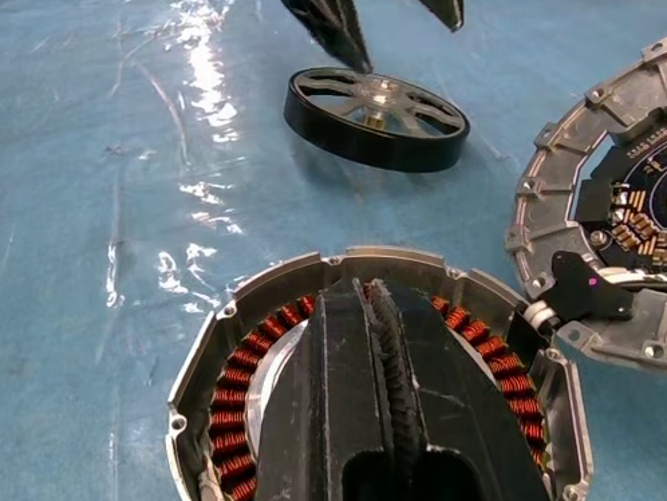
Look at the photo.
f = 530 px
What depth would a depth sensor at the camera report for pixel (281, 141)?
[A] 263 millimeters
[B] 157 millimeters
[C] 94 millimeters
A
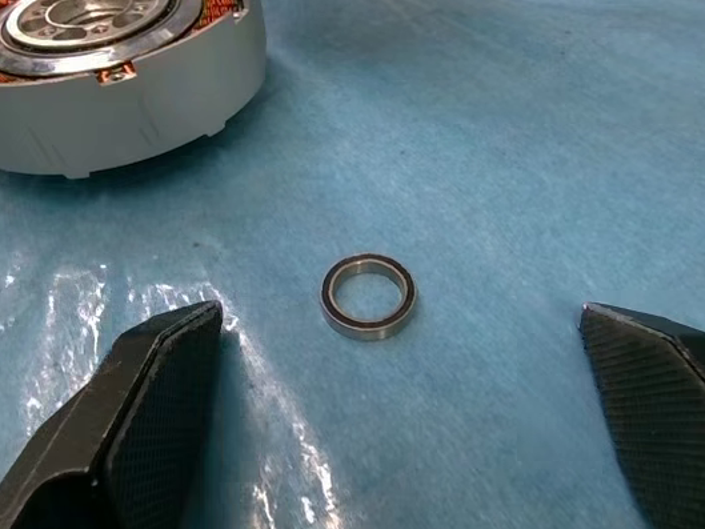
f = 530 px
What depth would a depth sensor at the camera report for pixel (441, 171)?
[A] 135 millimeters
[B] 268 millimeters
A
